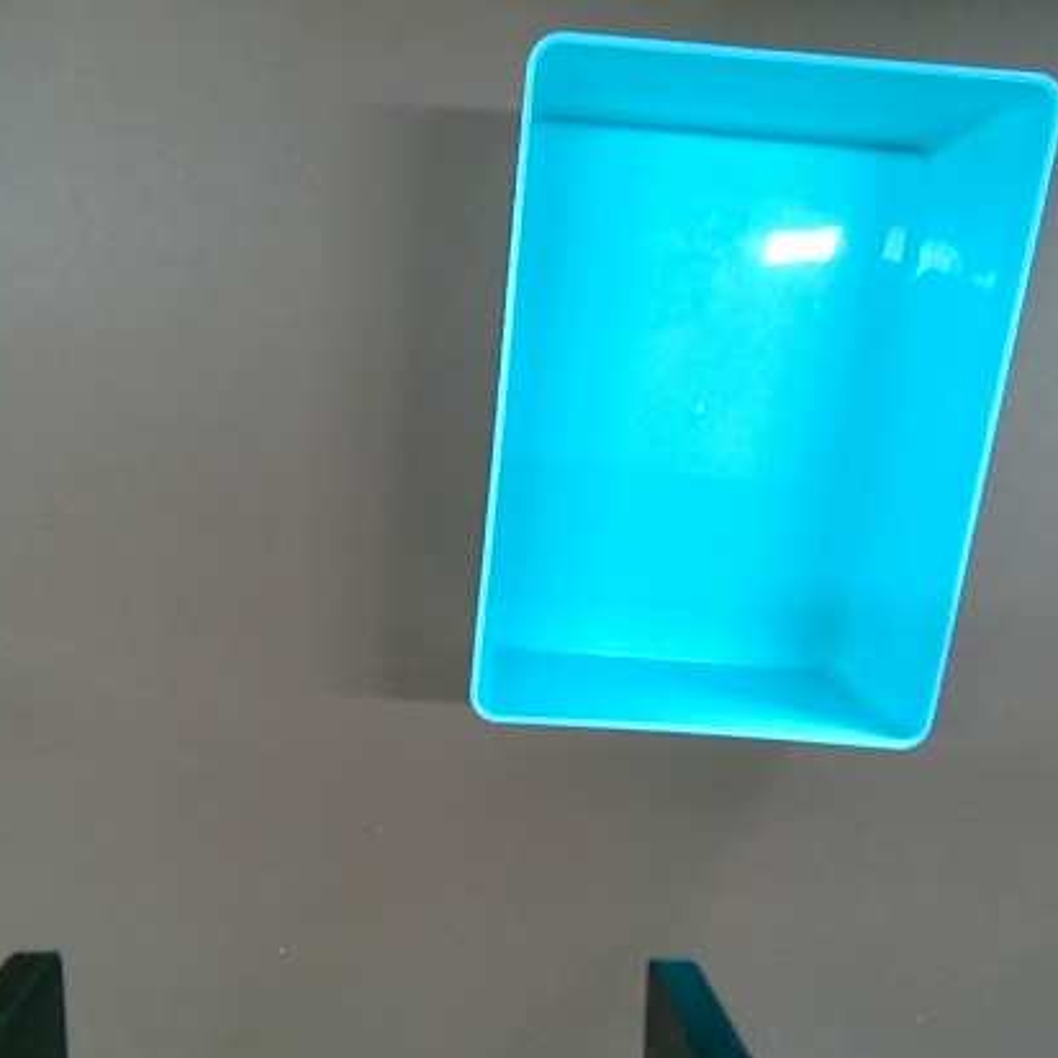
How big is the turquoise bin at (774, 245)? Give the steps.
Real size ≈ 32.1 cm
Opposite edges: (736, 734), (797, 54)
Size in the image = √((797 - 736)² + (734 - 54)²) = 683 px
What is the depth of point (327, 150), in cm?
53.7
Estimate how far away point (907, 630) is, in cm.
52.4
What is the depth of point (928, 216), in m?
0.530
